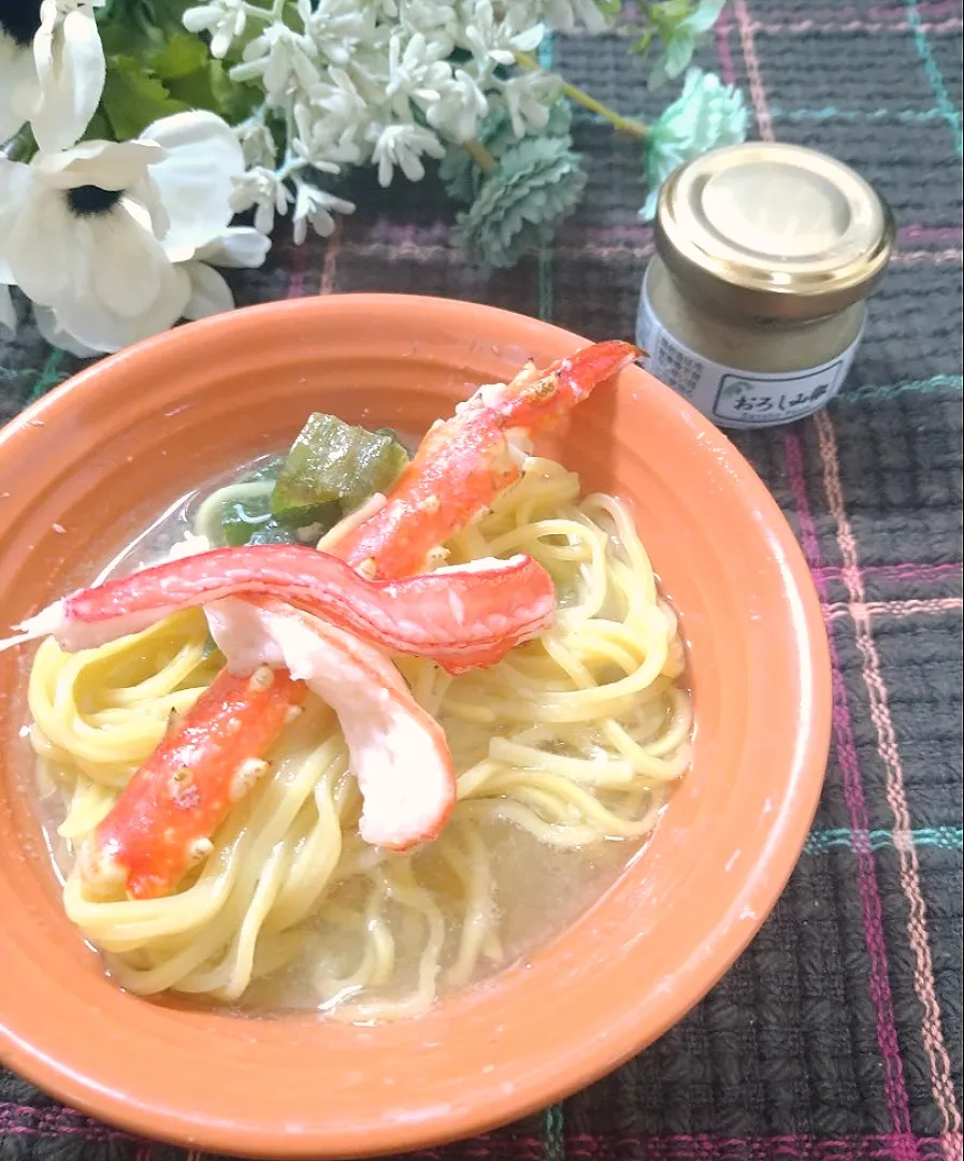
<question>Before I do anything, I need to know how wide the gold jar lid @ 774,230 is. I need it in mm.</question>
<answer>49 mm</answer>
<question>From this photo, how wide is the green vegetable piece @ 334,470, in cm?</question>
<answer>2.7 cm</answer>
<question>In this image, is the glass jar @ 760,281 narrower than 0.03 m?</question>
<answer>No</answer>
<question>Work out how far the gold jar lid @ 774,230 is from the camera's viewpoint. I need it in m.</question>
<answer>0.320 m</answer>
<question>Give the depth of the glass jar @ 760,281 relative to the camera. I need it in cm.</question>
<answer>31.0 cm</answer>
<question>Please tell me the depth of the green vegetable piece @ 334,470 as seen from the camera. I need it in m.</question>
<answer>0.291 m</answer>
